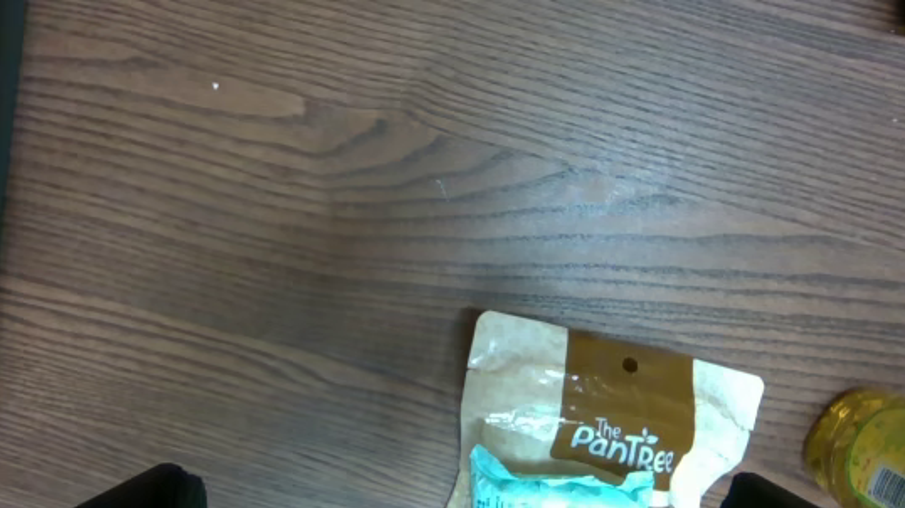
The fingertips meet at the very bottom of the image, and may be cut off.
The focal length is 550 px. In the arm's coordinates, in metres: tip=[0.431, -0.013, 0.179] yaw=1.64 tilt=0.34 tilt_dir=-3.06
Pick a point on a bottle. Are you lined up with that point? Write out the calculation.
Bottle: at (897, 453)
Spot straight below the gripper: (455, 327)
Gap right in the picture: about 0.190 m
Gap up in the picture: about -0.044 m
Picture right, in the arm's axes = (cos(yaw), sin(yaw)) = (cos(1.64), sin(1.64)) = (-0.069, 0.998)
Picture up, in the arm's axes = (-sin(yaw), cos(yaw)) = (-0.998, -0.069)
Move = gap right * picture right + gap up * picture up = 0.190 * (-0.069, 0.998) + (-0.044) * (-0.998, -0.069) = (0.031, 0.193) m
Target = tip + move = (0.431, -0.013) + (0.031, 0.193) = (0.462, 0.180) m
Distance to move = sqrt(0.031^2 + 0.193^2) = 0.195 m
Lined up (within 0.02 m)? 0.195 >= 0.02, so no
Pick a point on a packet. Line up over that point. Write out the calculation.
Packet: at (586, 406)
Spot straight below the gripper: (455, 327)
Gap right in the picture: about 0.058 m
Gap up in the picture: about -0.029 m
Picture right, in the arm's axes = (cos(yaw), sin(yaw)) = (cos(1.64), sin(1.64)) = (-0.069, 0.998)
Picture up, in the arm's axes = (-sin(yaw), cos(yaw)) = (-0.998, -0.069)
Move = gap right * picture right + gap up * picture up = 0.058 * (-0.069, 0.998) + (-0.029) * (-0.998, -0.069) = (0.025, 0.060) m
Target = tip + move = (0.431, -0.013) + (0.025, 0.060) = (0.456, 0.047) m
Distance to move = sqrt(0.025^2 + 0.060^2) = 0.065 m
Already lined up (within 0.02 m)? 0.065 >= 0.02, so no
